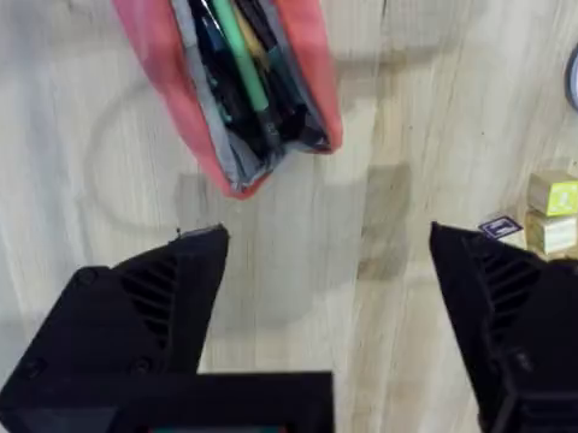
Could you estimate how far point (293, 229) is from the camera? [mm] Format: JSON
Answer: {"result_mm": 376}
Could you estimate how far point (456, 374) is from the camera? [mm] Format: JSON
Answer: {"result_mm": 465}
Could you estimate how far point (64, 24) is from the camera? [mm] Format: JSON
Answer: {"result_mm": 301}
